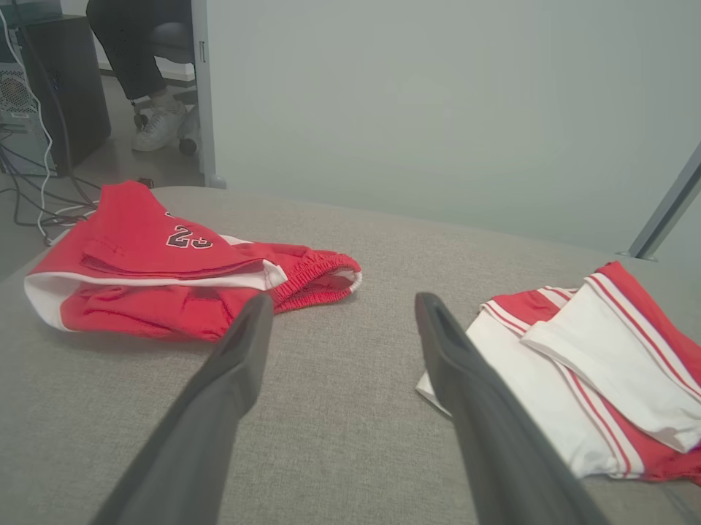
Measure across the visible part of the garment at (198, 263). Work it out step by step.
Actual span ≈ 23.7 cm
Edge pixels: (49, 252), (361, 276)
Span in pixels = sqrt((361 - 49)^2 + (276 - 252)^2) = 313 px
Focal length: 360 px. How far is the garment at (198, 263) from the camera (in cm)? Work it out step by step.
Distance from the camera = focal length * actual span / span in pixels = 360 * 23.7 / 313 = 27.3 cm
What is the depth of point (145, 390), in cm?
23.8
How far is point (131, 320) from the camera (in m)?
0.24
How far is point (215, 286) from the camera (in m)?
0.27
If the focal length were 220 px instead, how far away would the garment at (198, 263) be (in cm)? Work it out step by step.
Distance from the camera = focal length * actual span / span in pixels = 220 * 23.7 / 313 = 16.7 cm
